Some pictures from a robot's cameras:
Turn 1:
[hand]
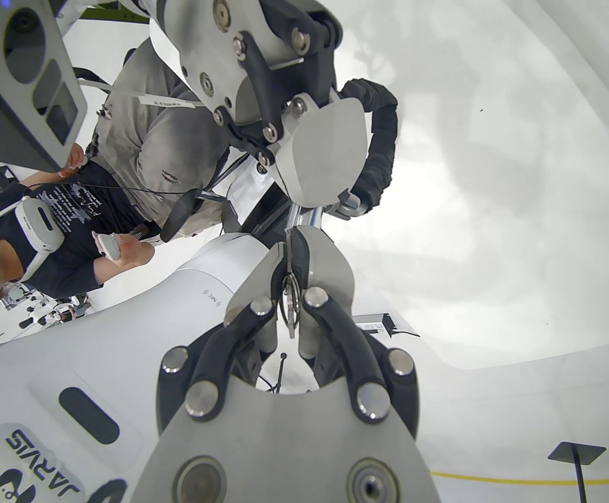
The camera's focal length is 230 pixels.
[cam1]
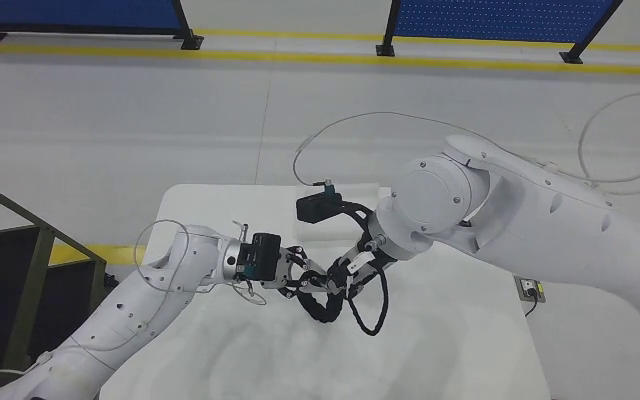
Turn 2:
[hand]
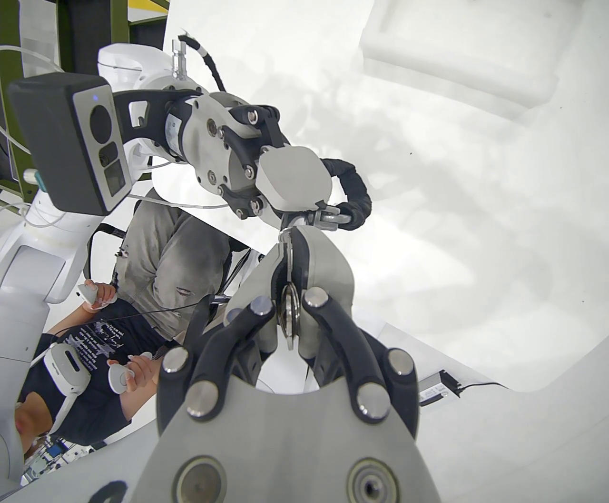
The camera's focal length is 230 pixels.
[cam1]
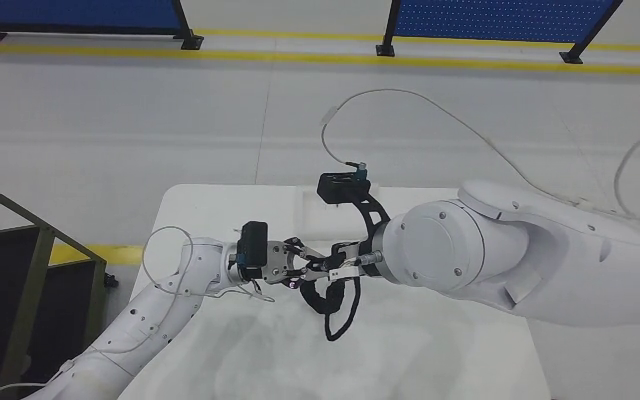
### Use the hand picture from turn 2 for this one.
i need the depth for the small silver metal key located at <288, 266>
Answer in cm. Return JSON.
{"result_cm": 11.3}

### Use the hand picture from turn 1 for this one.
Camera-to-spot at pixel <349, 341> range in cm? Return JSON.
{"result_cm": 7.3}

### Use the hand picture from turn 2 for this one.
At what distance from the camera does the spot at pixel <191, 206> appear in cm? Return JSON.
{"result_cm": 54.8}

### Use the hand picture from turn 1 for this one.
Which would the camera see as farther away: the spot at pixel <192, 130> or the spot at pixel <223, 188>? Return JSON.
{"result": "spot at pixel <223, 188>"}

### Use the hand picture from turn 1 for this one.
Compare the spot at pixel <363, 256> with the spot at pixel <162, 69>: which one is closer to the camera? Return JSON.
{"result": "spot at pixel <363, 256>"}

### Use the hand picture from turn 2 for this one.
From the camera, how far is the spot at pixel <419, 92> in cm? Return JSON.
{"result_cm": 32.1}

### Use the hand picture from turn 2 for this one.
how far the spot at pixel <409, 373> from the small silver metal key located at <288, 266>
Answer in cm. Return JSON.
{"result_cm": 6.7}

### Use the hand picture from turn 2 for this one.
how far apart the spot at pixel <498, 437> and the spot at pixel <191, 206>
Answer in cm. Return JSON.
{"result_cm": 197.7}

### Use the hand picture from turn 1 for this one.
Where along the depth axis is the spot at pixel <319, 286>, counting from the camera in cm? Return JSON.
{"result_cm": 9.7}

